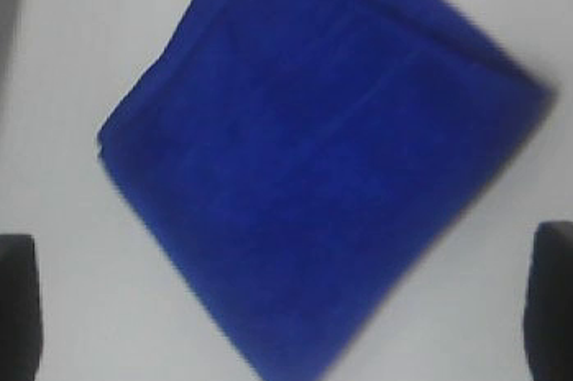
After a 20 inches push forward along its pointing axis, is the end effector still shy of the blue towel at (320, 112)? No.
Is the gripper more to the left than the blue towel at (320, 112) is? Yes.
